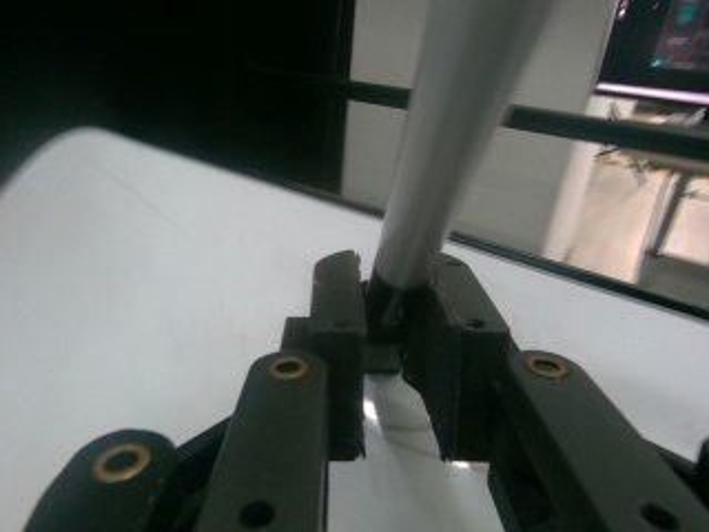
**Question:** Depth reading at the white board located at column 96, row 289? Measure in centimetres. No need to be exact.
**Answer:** Roughly 17 cm from the viewpoint.

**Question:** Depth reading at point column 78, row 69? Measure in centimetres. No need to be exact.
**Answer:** Roughly 93 cm from the viewpoint.

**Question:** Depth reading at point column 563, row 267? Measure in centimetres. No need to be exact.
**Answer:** Roughly 12 cm from the viewpoint.

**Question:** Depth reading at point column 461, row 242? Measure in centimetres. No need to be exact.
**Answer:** Roughly 13 cm from the viewpoint.

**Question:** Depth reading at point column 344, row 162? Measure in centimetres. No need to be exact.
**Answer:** Roughly 186 cm from the viewpoint.

